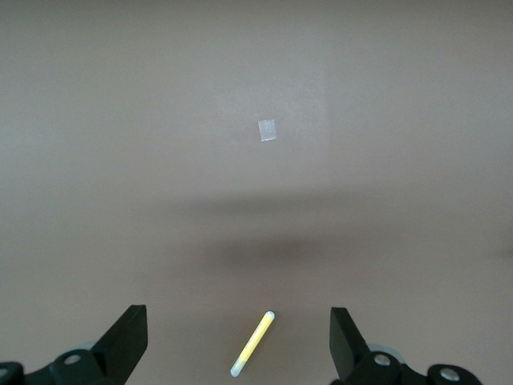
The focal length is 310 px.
The in-plane displacement between the gripper axis and the yellow pen @ (268, 318) amounts to 2 centimeters to the right and 17 centimeters down.
The distance from the camera to the yellow pen @ (268, 318) is 51 centimeters.
